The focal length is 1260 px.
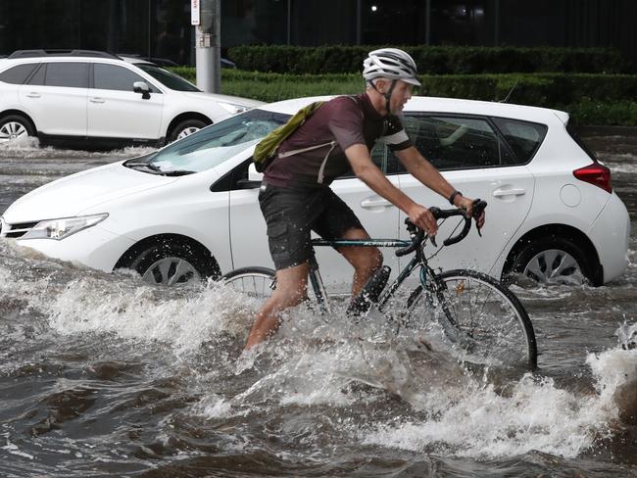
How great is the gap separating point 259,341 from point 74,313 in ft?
5.96

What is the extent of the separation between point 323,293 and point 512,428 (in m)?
1.36

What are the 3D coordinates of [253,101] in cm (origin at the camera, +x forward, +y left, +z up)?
(1903, 99, 208)

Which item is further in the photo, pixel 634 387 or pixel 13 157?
pixel 13 157

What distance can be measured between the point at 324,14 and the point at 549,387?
27071mm

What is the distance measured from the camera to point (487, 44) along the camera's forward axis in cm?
3231

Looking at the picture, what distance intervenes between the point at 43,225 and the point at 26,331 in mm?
965

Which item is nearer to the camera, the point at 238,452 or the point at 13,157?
the point at 238,452

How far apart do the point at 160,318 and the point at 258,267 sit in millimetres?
912

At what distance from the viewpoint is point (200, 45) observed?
16.4 m

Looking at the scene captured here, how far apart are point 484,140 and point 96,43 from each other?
23027mm

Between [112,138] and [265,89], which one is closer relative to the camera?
[112,138]

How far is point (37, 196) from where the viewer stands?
8578 mm

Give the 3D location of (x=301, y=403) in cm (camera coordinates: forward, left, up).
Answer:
(605, 8, -79)

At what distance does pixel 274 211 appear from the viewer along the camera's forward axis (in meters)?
6.23

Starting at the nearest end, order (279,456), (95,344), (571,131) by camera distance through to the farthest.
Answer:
(279,456)
(95,344)
(571,131)

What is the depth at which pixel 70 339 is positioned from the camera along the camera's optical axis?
736cm

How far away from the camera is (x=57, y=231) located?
26.7 feet

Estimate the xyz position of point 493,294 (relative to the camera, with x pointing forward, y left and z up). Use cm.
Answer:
(621, -86, -27)

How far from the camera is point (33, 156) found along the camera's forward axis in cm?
1905

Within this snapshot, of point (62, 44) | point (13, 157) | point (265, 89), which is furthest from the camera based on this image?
point (62, 44)

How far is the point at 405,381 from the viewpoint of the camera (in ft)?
20.3

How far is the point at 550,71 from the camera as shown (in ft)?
91.9
